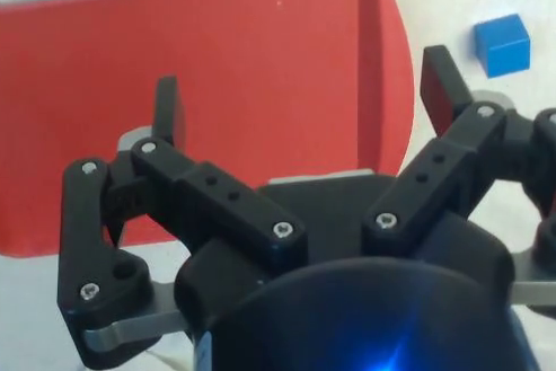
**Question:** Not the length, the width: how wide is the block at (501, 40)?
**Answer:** 3.7 cm

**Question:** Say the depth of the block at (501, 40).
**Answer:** 47.4 cm

